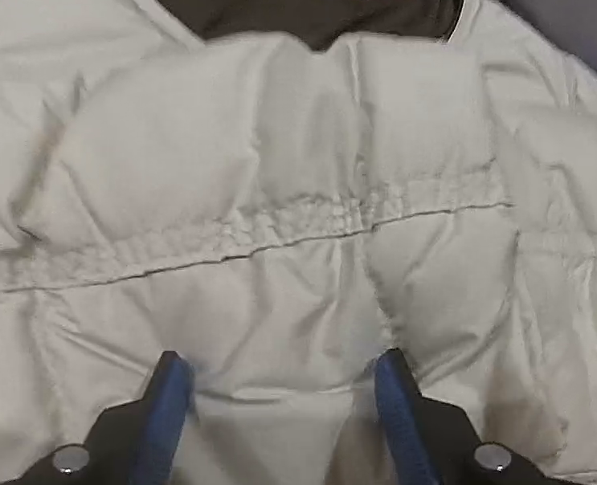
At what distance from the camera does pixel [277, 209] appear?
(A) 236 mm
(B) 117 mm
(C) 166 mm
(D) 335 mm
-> B
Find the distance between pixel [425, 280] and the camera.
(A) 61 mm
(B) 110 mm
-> B
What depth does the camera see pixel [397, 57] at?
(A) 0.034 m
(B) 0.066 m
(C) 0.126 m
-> C
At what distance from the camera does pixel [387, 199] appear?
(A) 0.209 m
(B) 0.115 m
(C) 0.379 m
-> B
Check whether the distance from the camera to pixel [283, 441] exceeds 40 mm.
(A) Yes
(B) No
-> A
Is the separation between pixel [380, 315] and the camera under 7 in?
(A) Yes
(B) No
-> A
